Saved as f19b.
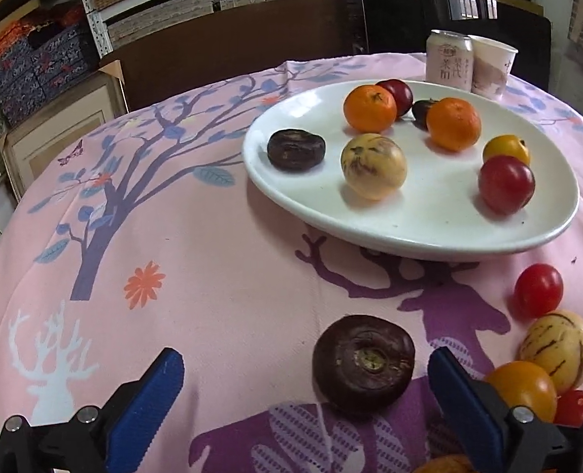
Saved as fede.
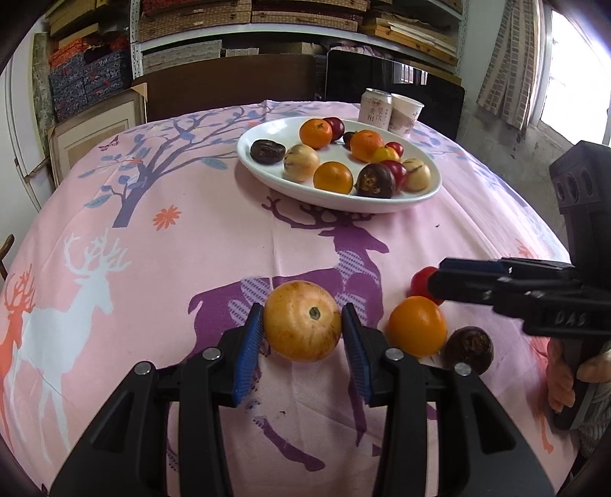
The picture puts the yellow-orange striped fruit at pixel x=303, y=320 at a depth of 10.7 centimeters.
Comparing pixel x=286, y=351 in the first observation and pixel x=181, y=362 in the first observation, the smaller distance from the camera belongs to pixel x=181, y=362 in the first observation.
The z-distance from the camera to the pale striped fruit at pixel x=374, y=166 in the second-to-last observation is 16.4 centimeters.
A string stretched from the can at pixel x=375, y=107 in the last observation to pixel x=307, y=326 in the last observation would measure 43.2 centimeters.
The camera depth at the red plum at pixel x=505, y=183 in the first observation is 14.3 centimeters.
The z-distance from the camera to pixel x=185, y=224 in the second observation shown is 20.0 centimeters.
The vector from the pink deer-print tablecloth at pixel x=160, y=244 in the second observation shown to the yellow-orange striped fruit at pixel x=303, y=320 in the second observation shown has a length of 15.1 centimeters.
